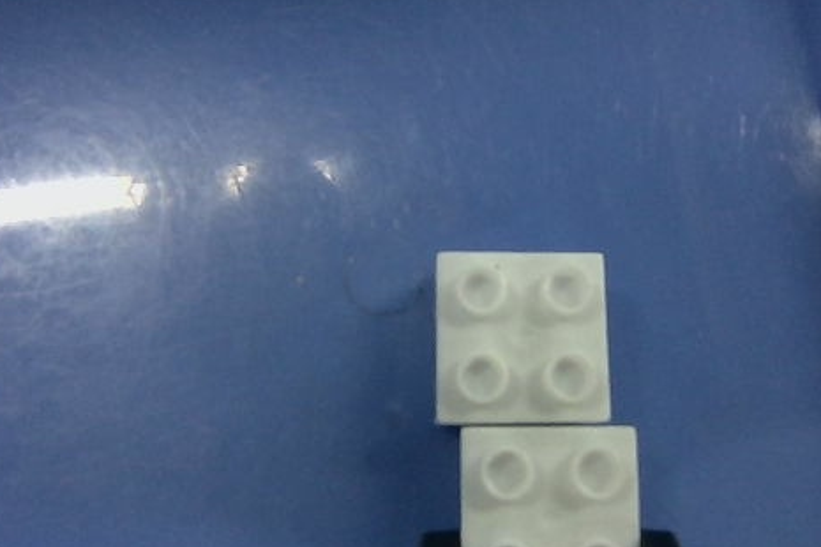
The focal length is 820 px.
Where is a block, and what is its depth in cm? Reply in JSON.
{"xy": [548, 494], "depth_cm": 14.3}
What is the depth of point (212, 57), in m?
0.18
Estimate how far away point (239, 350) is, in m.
0.17
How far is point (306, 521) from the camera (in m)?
0.16
